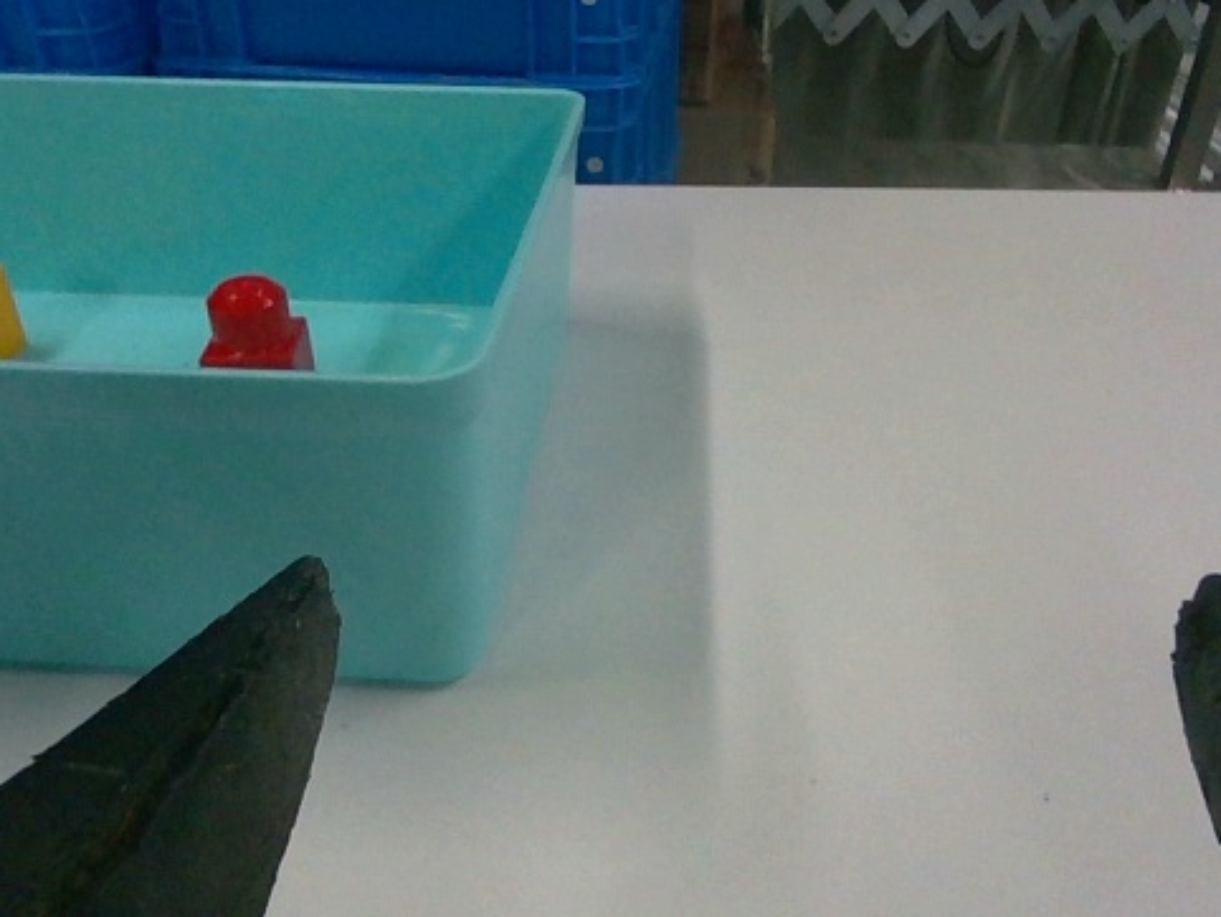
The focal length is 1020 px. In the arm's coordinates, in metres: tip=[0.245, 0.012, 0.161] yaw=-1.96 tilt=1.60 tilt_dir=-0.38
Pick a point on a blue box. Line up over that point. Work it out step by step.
Blue box: at (214, 502)
Going straight down, the gripper lands: below the picture
Error right in the picture ≈ -0.113 m
Error up in the picture ≈ 0.109 m
Picture right, in the arm's axes = (cos(yaw), sin(yaw)) = (cos(-1.96), sin(-1.96)) = (-0.379, -0.925)
Picture up, in the arm's axes = (-sin(yaw), cos(yaw)) = (0.925, -0.379)
Move = error right * picture right + error up * picture up = -0.113 * (-0.379, -0.925) + 0.109 * (0.925, -0.379) = (0.144, 0.063) m
Target = tip + move = (0.245, 0.012) + (0.144, 0.063) = (0.389, 0.075) m
Length of the move = sqrt(0.144^2 + 0.063^2) = 0.157 m
Already lined up (within 0.02 m)? 0.157 >= 0.02, so no
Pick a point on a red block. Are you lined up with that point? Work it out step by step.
Red block: at (254, 322)
Going straight down, the gripper lands: below the picture
Error right in the picture ≈ -0.149 m
Error up in the picture ≈ 0.225 m
Picture right, in the arm's axes = (cos(yaw), sin(yaw)) = (cos(-1.96), sin(-1.96)) = (-0.379, -0.925)
Picture up, in the arm's axes = (-sin(yaw), cos(yaw)) = (0.925, -0.379)
Move = error right * picture right + error up * picture up = -0.149 * (-0.379, -0.925) + 0.225 * (0.925, -0.379) = (0.265, 0.053) m
Target = tip + move = (0.245, 0.012) + (0.265, 0.053) = (0.510, 0.065) m
Length of the move = sqrt(0.265^2 + 0.053^2) = 0.270 m
Lined up (within 0.02 m)? 0.270 >= 0.02, so no
